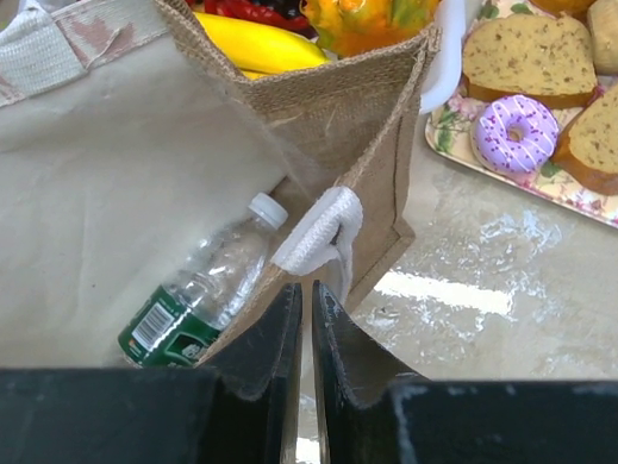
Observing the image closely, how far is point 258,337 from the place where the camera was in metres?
0.099

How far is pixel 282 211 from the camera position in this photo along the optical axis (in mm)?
391

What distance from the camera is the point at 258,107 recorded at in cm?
19.9

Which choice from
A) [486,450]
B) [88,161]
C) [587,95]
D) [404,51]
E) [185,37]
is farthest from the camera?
[587,95]

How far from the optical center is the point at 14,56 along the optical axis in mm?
221

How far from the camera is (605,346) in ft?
1.233

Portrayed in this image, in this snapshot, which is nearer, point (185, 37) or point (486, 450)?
point (486, 450)

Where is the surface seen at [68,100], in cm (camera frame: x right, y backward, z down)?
(-12.7, -24.6, -6.9)

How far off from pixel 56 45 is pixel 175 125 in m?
0.086

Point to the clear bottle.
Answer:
(198, 294)

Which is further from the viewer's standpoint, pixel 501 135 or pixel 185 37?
pixel 501 135

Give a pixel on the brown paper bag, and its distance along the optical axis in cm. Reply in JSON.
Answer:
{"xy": [74, 206], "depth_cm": 31.6}

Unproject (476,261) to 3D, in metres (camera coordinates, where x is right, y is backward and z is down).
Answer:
(0.144, -0.402, 0.025)

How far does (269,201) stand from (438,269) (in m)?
0.156

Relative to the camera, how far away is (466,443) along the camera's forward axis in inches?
1.36

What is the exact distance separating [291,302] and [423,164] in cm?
33.0

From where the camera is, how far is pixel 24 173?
28.3cm

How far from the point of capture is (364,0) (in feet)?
0.978

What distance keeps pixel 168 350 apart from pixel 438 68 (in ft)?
0.942
